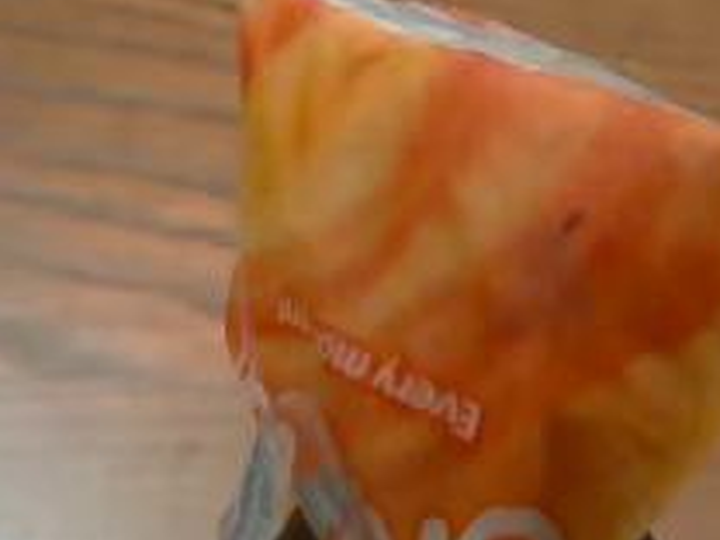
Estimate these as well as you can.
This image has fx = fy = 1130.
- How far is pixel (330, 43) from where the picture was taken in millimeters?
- I'd estimate 83 mm.
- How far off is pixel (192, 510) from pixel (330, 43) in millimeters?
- My estimate is 215 mm.
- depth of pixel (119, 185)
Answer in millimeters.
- The camera is 260 mm from pixel (119, 185).
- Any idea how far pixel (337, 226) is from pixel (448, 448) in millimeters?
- Close to 17 mm.
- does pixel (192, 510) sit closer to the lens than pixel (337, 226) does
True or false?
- False
